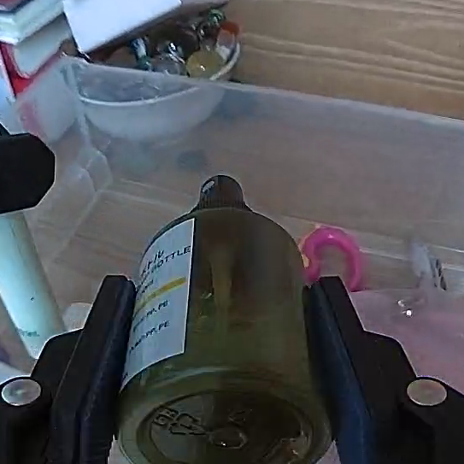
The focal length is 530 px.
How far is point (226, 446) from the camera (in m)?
0.087
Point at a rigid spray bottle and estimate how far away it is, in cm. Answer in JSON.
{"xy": [220, 331], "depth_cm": 8.6}
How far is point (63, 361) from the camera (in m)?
0.087
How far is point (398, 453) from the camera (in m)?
0.068
